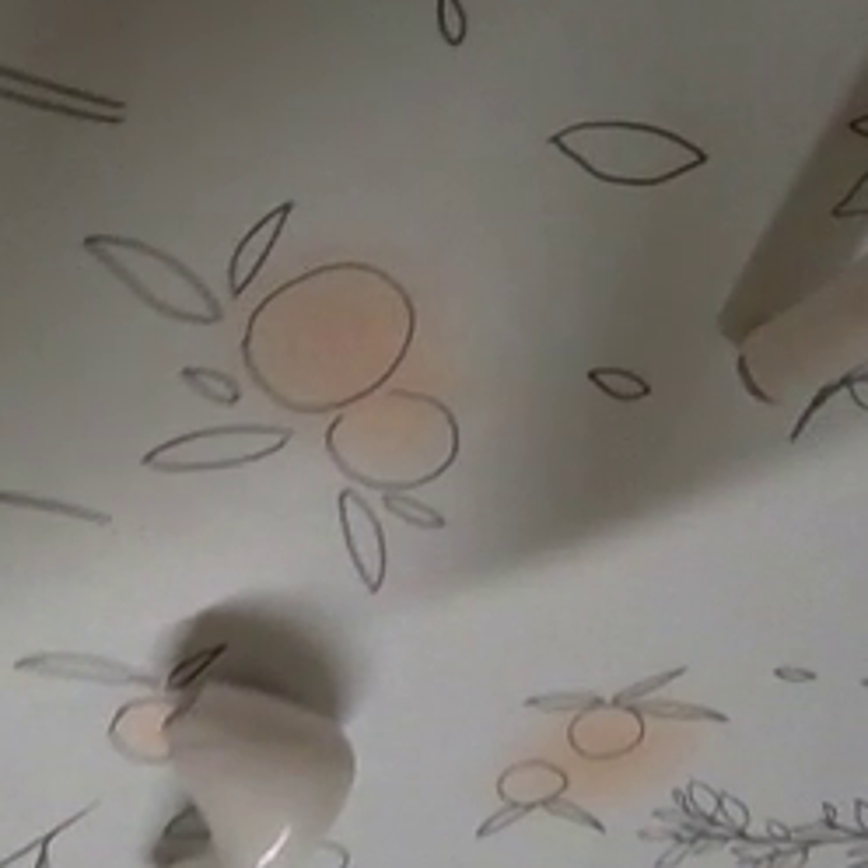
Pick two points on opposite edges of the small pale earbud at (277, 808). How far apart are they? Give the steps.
Physical size ≈ 1.3 cm
Opposite edges: (189, 799), (339, 816)
Size in the image = √((339 - 189)² + (816 - 799)²) = 151 px
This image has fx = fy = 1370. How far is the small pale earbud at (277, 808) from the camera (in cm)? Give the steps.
Depth = focal length × physical size / size in the image = 1370 × 1.3 / 151 = 11.8 cm
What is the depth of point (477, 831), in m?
0.131
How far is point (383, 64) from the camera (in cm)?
8.7
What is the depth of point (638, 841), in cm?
13.1
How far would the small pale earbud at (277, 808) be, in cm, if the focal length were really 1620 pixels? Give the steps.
Depth = focal length × physical size / size in the image = 1620 × 1.3 / 151 = 13.9 cm
